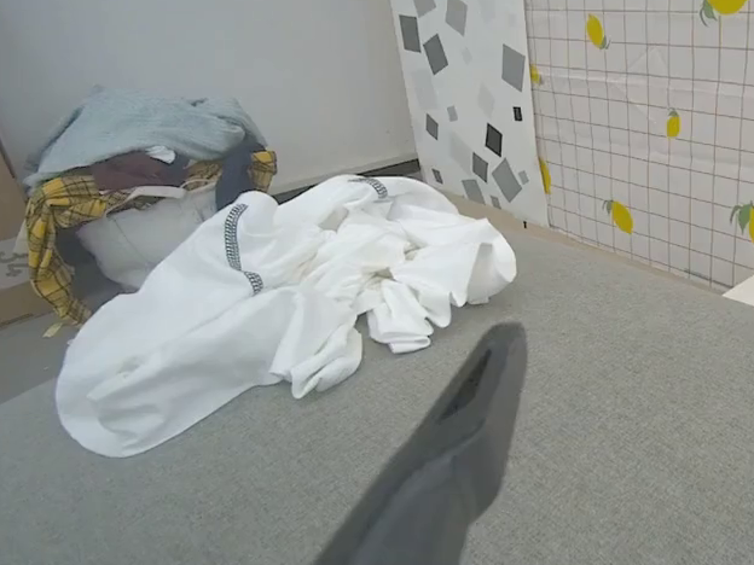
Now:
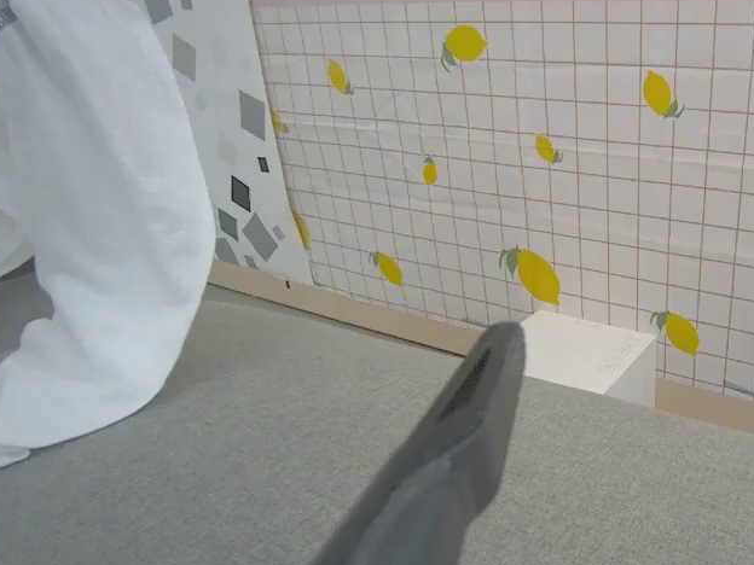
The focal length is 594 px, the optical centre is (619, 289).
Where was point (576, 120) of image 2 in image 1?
out of view
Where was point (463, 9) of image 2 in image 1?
out of view
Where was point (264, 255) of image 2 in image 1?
[508, 196]
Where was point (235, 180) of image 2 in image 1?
[490, 127]
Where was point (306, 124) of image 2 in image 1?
[560, 77]
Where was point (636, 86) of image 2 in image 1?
out of view
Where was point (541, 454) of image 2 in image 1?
out of view
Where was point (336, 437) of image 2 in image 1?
[672, 353]
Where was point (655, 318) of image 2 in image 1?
out of view
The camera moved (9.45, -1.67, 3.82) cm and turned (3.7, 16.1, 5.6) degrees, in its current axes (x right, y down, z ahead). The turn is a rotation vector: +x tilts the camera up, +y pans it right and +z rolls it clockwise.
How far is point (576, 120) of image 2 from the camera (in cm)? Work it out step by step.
Match in image 1: out of view, so can't triangulate
Estimated depth ≈ 84.1 cm
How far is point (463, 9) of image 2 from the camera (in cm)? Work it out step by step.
Match in image 1: out of view, so can't triangulate
Estimated depth ≈ 85.6 cm
